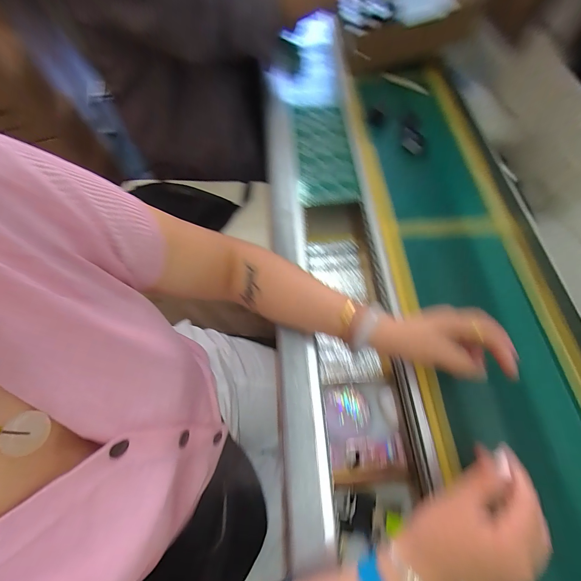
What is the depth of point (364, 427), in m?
0.392
